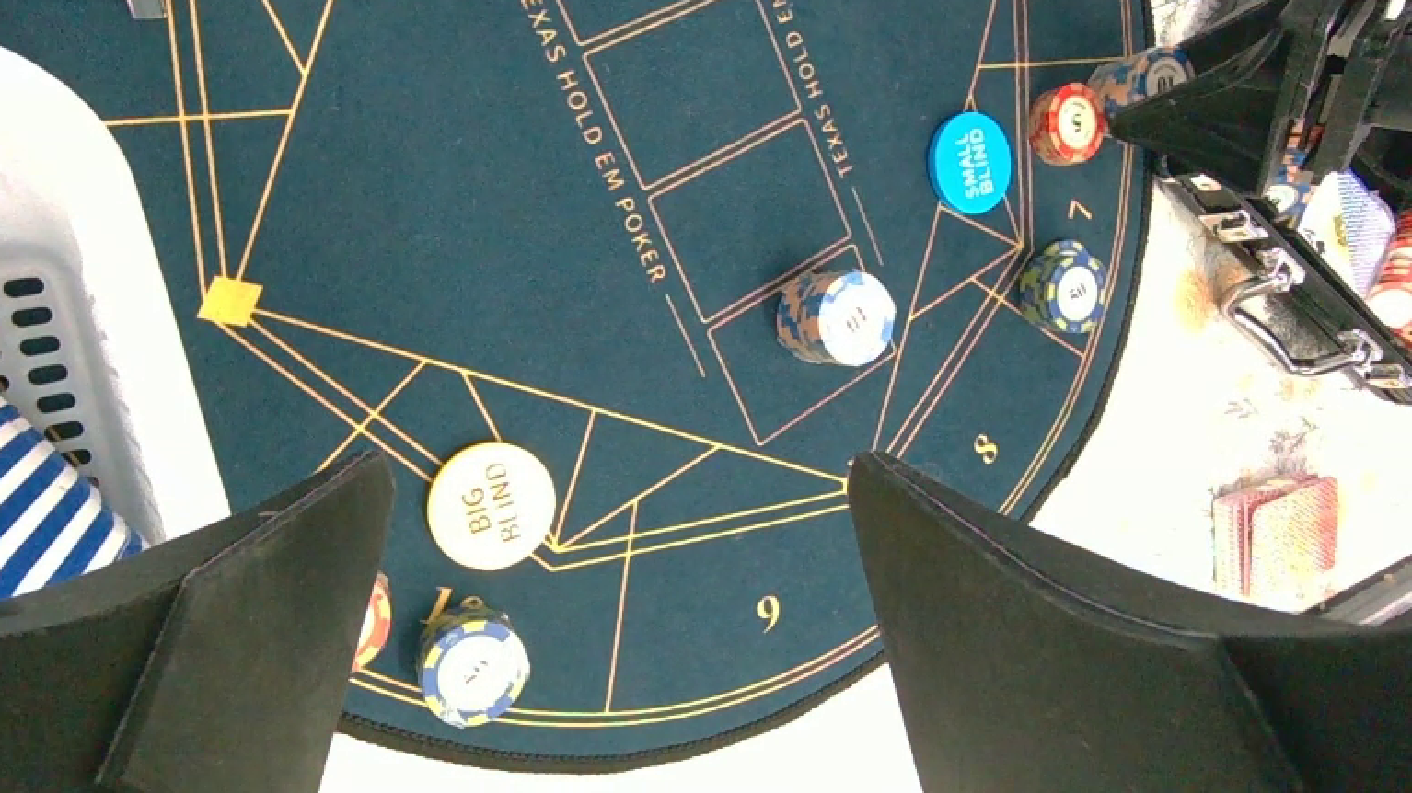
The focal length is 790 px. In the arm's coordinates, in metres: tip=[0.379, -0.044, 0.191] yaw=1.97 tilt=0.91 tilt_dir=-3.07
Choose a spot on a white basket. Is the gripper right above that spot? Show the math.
White basket: pixel (4, 264)
Going straight down, the gripper lands at: (457, 397)
Gap right in the image ≈ -0.142 m
Gap up in the image ≈ 0.046 m
Image right, in the arm's axes = (cos(yaw), sin(yaw)) = (cos(1.97), sin(1.97)) = (-0.389, 0.921)
Image up, in the arm's axes = (-sin(yaw), cos(yaw)) = (-0.921, -0.389)
Move = gap right × image right + gap up × image up = -0.142 × (-0.389, 0.921) + 0.046 × (-0.921, -0.389) = (0.013, -0.149) m
Target = tip + move = (0.379, -0.044) + (0.013, -0.149) = (0.392, -0.193) m
Distance to move = √(0.013² + (-0.149)²) = 0.150 m
Lined up (within 0.02 m)? 0.150 ≥ 0.02, so no
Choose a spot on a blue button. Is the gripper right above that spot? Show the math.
Blue button: pixel (971, 148)
Going straight down, the gripper lands at: (457, 397)
Gap right in the image ≈ 0.252 m
Gap up in the image ≈ 0.119 m
Image right, in the arm's axes = (cos(yaw), sin(yaw)) = (cos(1.97), sin(1.97)) = (-0.389, 0.921)
Image up, in the arm's axes = (-sin(yaw), cos(yaw)) = (-0.921, -0.389)
Move = gap right × image right + gap up × image up = 0.252 × (-0.389, 0.921) + 0.119 × (-0.921, -0.389) = (-0.208, 0.186) m
Target = tip + move = (0.379, -0.044) + (-0.208, 0.186) = (0.171, 0.142) m
Distance to move = √((-0.208)² + 0.186²) = 0.279 m
Lined up (within 0.02 m)? 0.279 ≥ 0.02, so no
